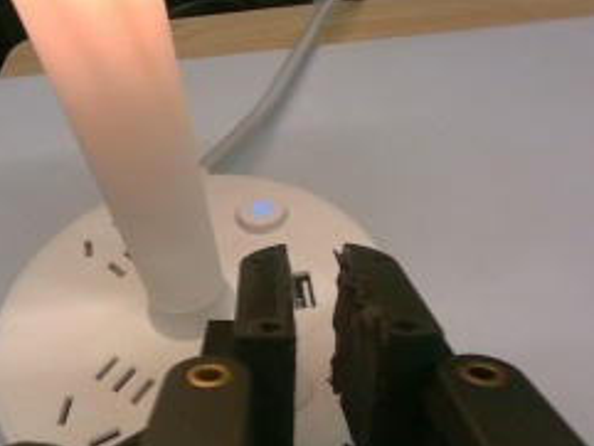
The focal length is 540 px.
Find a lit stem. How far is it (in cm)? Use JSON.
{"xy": [122, 136], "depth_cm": 10.0}
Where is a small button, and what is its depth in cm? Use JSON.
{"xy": [260, 210], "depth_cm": 17.4}
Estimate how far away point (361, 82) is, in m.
0.273
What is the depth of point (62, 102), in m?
0.097
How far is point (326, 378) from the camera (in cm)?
12.4
